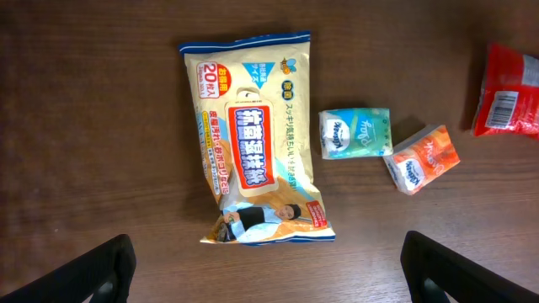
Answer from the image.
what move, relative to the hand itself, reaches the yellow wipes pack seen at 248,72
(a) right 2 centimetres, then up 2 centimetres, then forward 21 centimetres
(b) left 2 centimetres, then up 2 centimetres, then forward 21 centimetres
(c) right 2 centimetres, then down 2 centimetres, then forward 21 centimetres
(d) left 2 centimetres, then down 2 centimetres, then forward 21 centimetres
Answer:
b
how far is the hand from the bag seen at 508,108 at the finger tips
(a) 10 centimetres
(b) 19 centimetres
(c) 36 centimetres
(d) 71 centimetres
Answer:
c
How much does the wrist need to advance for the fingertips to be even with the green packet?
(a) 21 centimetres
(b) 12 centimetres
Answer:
a
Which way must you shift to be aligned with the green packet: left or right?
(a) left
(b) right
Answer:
b
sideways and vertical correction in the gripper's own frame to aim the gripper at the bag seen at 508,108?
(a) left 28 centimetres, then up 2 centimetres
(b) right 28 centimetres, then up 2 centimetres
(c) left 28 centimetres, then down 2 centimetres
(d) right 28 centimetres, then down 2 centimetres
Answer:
d
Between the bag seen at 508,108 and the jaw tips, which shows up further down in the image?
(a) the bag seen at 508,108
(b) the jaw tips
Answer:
b
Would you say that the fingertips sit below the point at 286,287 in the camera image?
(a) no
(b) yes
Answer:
a
